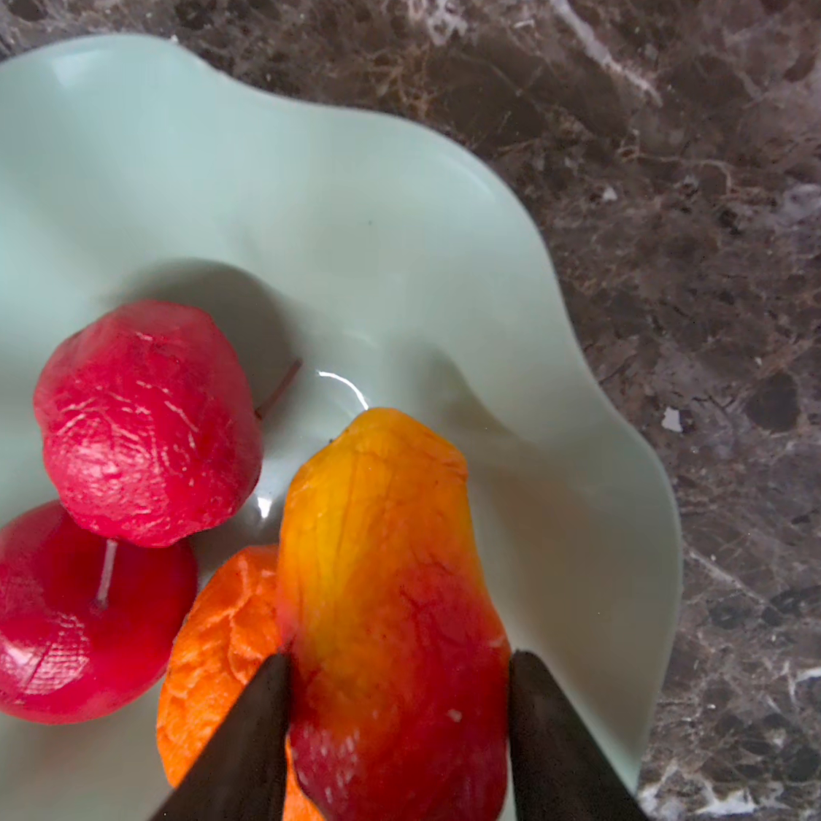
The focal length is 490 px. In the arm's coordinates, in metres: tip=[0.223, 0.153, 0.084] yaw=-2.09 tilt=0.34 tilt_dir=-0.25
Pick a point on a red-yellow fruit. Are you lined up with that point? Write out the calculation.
Red-yellow fruit: pixel (376, 537)
Where the gripper would land: (398, 673)
Offset right in the picture ≈ -0.004 m
Offset up in the picture ≈ 0.029 m
Picture right, in the arm's axes = (cos(yaw), sin(yaw)) = (cos(-2.09), sin(-2.09)) = (-0.496, -0.868)
Picture up, in the arm's axes = (-sin(yaw), cos(yaw)) = (0.868, -0.496)
Move = offset right × picture right + offset up × picture up = -0.004 × (-0.496, -0.868) + 0.029 × (0.868, -0.496) = (0.027, -0.011) m
New position = tip + move = (0.223, 0.153) + (0.027, -0.011) = (0.250, 0.142) m
Length of the move = √(0.027² + (-0.011)²) = 0.029 m
Lined up (within 0.02 m)? 0.029 ≥ 0.02, so no
